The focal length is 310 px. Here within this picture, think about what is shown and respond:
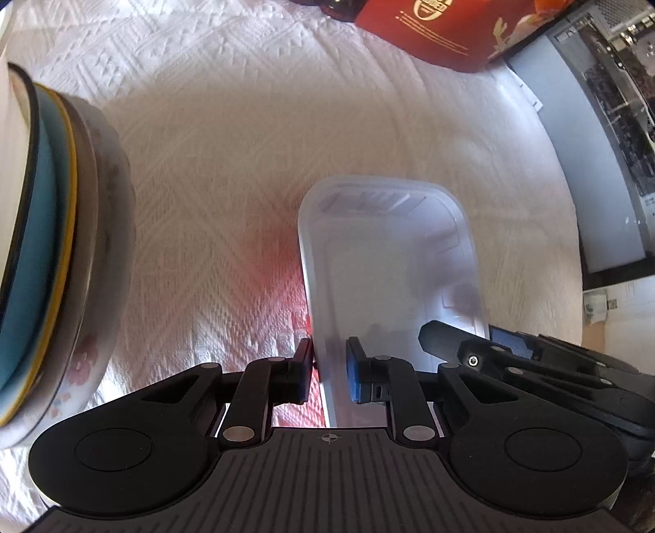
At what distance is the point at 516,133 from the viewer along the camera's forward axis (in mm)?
308

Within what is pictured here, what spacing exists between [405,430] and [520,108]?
0.42 meters

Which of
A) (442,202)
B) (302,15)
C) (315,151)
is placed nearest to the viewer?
(442,202)

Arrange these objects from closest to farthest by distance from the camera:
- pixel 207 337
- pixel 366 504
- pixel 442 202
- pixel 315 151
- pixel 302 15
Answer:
pixel 366 504, pixel 207 337, pixel 442 202, pixel 315 151, pixel 302 15

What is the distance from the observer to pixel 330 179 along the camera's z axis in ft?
0.50

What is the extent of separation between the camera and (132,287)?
141mm

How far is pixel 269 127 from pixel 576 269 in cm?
36.3

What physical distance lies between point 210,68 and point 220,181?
9.8cm

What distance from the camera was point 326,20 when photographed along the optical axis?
229 millimetres

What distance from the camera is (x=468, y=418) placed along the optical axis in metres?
0.06

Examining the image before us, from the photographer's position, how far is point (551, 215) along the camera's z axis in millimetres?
287

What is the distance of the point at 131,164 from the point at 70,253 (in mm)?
97

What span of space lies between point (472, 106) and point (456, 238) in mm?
212

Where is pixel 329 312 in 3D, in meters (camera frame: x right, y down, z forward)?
(0.001, 0.023, 0.170)

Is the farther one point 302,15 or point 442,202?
point 302,15

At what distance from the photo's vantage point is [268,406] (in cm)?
7.7

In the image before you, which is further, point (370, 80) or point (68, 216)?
point (370, 80)

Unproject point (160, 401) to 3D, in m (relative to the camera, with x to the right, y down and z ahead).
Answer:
(-0.048, 0.037, 0.073)

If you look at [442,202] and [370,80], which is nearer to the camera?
[442,202]

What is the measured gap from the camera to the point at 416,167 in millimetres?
229

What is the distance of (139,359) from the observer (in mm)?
135

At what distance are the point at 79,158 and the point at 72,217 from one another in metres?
0.03

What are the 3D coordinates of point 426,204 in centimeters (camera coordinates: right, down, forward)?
(6.1, -4.1, 18.0)
